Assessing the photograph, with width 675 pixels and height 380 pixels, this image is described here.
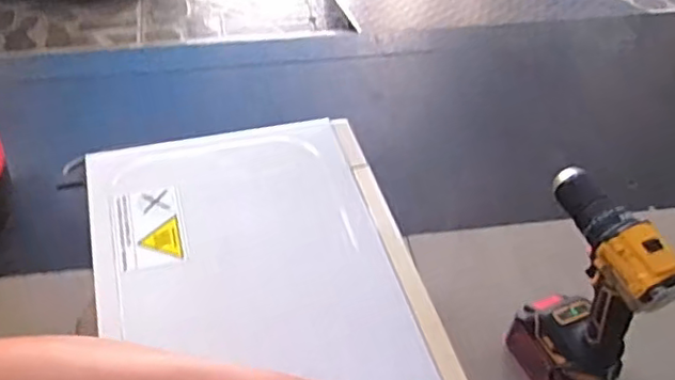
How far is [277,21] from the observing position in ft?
5.115

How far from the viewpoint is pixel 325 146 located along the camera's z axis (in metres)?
0.705

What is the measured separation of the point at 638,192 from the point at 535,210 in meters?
0.229

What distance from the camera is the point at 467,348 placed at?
34.06 inches

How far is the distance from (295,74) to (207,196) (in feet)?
1.749

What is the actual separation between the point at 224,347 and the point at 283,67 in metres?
0.683

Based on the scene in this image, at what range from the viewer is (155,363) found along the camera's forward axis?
24.5cm

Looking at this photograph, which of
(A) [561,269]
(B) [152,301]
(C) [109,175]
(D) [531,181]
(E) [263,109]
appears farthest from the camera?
(E) [263,109]

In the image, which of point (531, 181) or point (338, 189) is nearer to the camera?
point (338, 189)

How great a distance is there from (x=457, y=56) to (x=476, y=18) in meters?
0.169

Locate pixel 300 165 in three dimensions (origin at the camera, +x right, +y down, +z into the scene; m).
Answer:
(-0.039, -0.025, 0.685)

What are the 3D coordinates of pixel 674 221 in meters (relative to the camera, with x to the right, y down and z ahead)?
(0.514, 0.049, 1.015)

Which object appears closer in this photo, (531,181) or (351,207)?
(351,207)

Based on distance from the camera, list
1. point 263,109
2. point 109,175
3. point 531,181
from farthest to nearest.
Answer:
point 263,109 > point 531,181 > point 109,175

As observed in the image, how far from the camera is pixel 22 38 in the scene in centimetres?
143.5

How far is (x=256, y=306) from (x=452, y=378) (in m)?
0.179

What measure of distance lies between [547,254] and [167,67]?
71.6 centimetres

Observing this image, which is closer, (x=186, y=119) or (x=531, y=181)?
(x=531, y=181)

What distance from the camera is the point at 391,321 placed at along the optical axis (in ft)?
1.865

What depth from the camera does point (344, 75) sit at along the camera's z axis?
3.718 ft

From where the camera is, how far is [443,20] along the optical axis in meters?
1.400

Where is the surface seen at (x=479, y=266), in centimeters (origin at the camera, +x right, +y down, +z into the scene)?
(19.8, 10.7, 91.4)

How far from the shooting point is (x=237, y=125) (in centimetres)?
115.6
